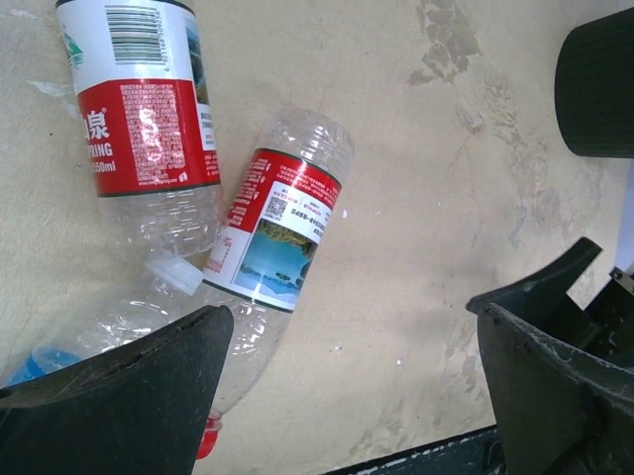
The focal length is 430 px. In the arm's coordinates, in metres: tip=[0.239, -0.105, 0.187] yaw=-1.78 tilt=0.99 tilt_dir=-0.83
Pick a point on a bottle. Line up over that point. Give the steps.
Bottle: at (132, 44)
Spot straight below the gripper: (199, 263)
Offset right in the image ≈ -0.040 m
Offset up in the image ≈ 0.109 m
Image right, in the arm's axes = (cos(yaw), sin(yaw)) = (cos(-1.78), sin(-1.78)) = (-0.208, -0.978)
Image up, in the arm's axes = (-sin(yaw), cos(yaw)) = (0.978, -0.208)
Move = offset right × image right + offset up × image up = -0.040 × (-0.208, -0.978) + 0.109 × (0.978, -0.208) = (0.115, 0.016) m
New position = tip + move = (0.239, -0.105) + (0.115, 0.016) = (0.354, -0.089) m
Length of the move = √(0.115² + 0.016²) = 0.116 m
Lined up to begin with (within 0.02 m)? 0.116 ≥ 0.02, so no
